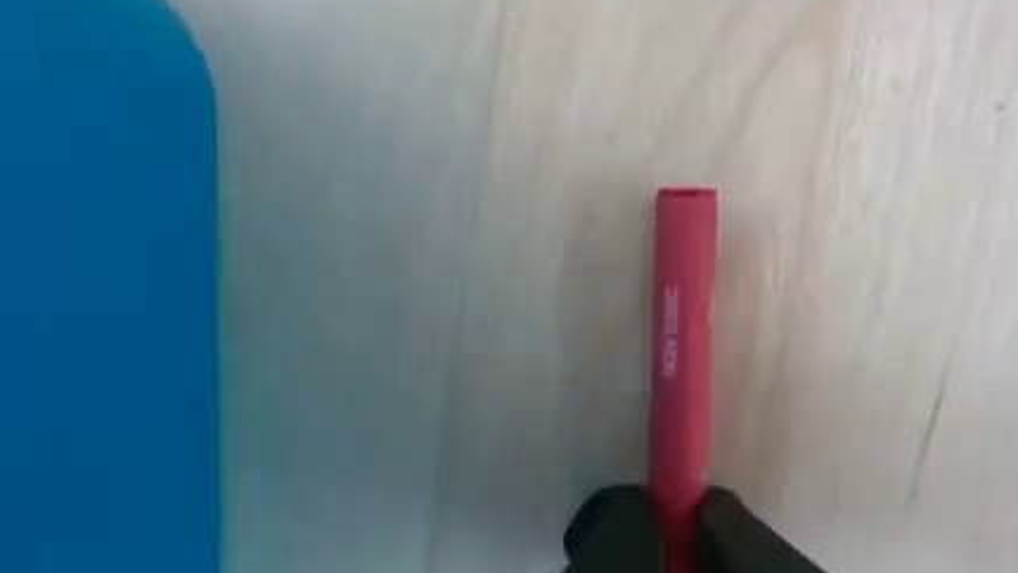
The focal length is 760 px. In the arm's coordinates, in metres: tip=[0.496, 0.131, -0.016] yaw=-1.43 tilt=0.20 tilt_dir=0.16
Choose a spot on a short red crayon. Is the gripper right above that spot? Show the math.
Short red crayon: at (678, 330)
Where the gripper would land: (673, 523)
Gap right in the image ≈ -0.001 m
Gap up in the image ≈ 0.028 m
Image right, in the arm's axes = (cos(yaw), sin(yaw)) = (cos(-1.43), sin(-1.43)) = (0.140, -0.990)
Image up, in the arm's axes = (-sin(yaw), cos(yaw)) = (0.990, 0.140)
Move = gap right × image right + gap up × image up = -0.001 × (0.140, -0.990) + 0.028 × (0.990, 0.140) = (0.028, 0.005) m
Goal = tip + move = (0.496, 0.131) + (0.028, 0.005) = (0.524, 0.136) m
Distance to move = √(0.028² + 0.005²) = 0.028 m
Lined up (within 0.02 m)? 0.028 ≥ 0.02, so no
